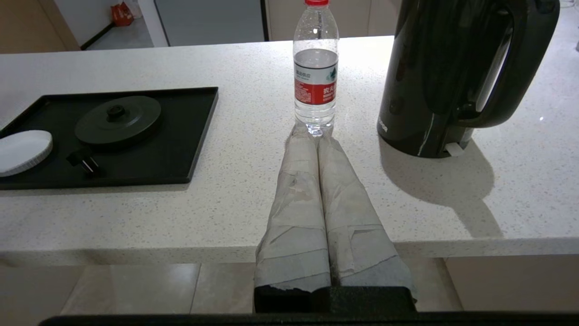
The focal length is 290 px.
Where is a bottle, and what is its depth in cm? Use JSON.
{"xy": [315, 72], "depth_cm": 38.4}
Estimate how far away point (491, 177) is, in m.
0.38
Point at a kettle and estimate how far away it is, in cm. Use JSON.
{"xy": [452, 77], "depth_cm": 32.3}
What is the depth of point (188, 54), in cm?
69.6
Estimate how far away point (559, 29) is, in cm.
68.7
